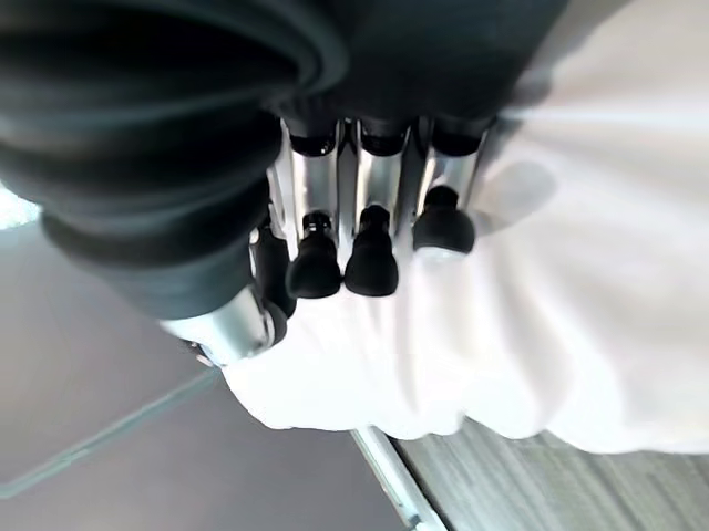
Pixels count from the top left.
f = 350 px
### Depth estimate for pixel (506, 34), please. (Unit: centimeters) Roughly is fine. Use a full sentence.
Relative to the camera, pixel (506, 34) sits at a depth of 7 cm.

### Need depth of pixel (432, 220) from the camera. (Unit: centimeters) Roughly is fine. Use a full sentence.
Pixel (432, 220) has a depth from the camera of 9 cm.

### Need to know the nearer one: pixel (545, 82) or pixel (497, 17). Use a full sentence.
Depth-wise, of pixel (545, 82) and pixel (497, 17), the nearer is pixel (497, 17).

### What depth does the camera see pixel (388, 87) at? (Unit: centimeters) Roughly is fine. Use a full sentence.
The distance from the camera to pixel (388, 87) is 7 cm.

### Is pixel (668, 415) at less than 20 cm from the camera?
yes

